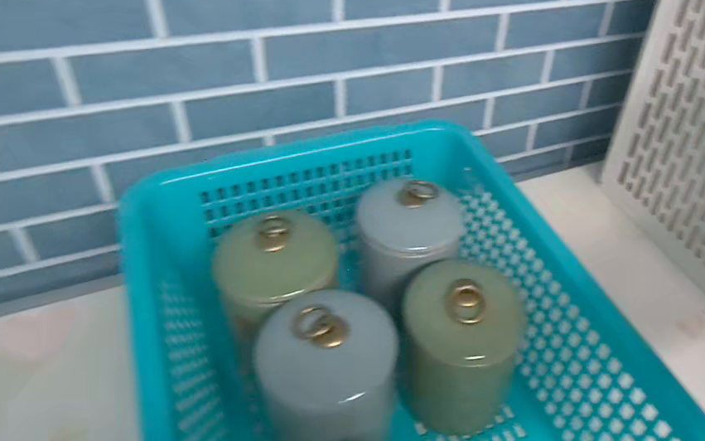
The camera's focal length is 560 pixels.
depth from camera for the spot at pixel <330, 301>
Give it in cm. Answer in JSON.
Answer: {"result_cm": 35.4}
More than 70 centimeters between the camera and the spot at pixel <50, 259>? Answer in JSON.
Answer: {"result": false}
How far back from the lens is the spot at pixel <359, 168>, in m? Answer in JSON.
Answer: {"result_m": 0.466}
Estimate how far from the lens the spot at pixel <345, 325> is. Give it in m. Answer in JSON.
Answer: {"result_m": 0.337}
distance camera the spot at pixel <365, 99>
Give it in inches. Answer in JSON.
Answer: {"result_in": 19.7}
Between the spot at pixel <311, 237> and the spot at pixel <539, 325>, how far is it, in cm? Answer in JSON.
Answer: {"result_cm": 17.0}
